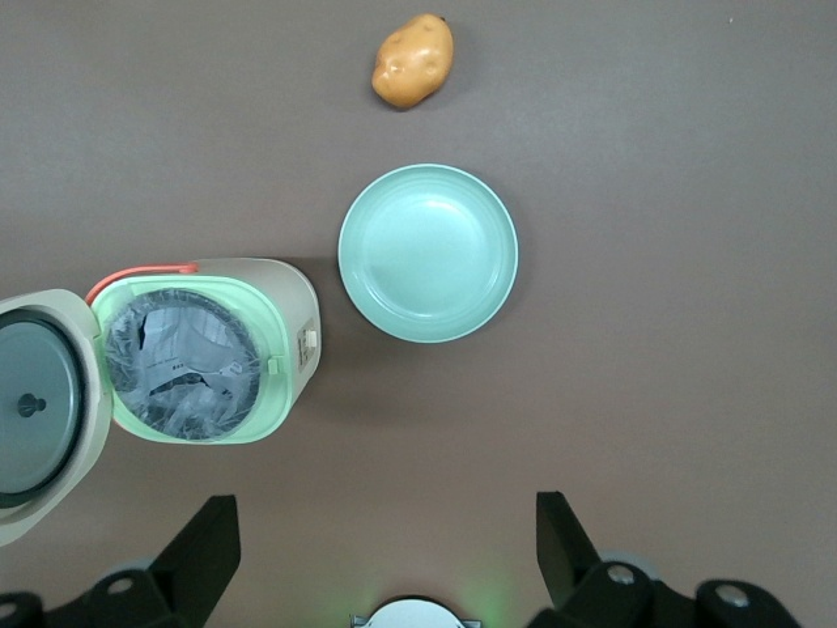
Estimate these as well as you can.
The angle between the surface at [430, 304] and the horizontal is 4 degrees.
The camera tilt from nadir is 14 degrees.
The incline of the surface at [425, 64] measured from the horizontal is 18 degrees.
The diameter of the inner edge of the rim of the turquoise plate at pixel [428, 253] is 184 millimetres.
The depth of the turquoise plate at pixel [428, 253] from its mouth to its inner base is 14 millimetres.
